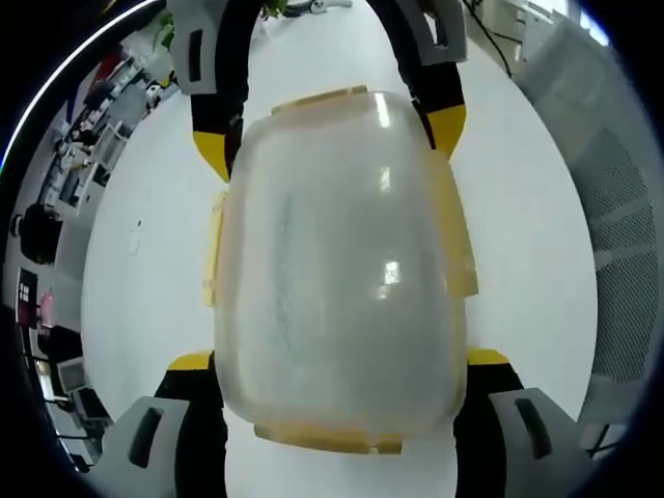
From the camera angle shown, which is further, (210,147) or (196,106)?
(210,147)

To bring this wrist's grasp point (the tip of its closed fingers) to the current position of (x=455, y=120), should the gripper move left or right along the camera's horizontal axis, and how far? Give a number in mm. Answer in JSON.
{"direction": "right", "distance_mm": 60}

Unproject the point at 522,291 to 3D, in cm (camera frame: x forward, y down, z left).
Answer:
(11.8, 3.0, -13.6)

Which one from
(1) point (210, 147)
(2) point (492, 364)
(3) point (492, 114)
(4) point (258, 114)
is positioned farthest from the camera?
(4) point (258, 114)

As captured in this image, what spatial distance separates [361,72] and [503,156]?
20.3cm

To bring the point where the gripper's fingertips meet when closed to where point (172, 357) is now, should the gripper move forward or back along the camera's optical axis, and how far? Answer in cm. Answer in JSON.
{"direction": "forward", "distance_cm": 5.0}

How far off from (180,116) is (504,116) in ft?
1.957

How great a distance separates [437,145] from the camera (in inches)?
3.89

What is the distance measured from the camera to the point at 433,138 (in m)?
0.096

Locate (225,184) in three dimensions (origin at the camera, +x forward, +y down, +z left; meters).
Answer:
(0.212, -0.072, 0.123)

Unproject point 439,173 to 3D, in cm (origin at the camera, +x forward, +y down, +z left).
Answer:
(10.1, -4.0, -5.3)

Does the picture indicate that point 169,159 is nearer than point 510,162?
No

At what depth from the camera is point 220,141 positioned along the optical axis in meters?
0.098

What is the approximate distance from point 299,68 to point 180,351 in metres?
0.415

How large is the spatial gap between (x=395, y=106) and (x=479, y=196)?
0.308 ft

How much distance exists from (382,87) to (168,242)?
0.318 meters

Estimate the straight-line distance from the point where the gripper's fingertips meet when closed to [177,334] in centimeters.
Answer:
18.4

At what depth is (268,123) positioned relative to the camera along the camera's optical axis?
12.8cm

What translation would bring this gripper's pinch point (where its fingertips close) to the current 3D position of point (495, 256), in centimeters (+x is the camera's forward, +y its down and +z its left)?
(0.6, -4.6, -11.7)

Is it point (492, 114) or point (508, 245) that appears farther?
point (492, 114)

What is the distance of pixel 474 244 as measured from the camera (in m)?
0.137

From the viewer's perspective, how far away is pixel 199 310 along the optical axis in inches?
7.03

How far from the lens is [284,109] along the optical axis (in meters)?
0.126

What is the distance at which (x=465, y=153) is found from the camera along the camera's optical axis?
156 mm

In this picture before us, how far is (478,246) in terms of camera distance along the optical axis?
13.6 centimetres

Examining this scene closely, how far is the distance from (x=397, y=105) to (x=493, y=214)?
10.7 cm

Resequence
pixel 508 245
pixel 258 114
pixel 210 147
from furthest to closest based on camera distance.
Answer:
pixel 258 114 → pixel 508 245 → pixel 210 147
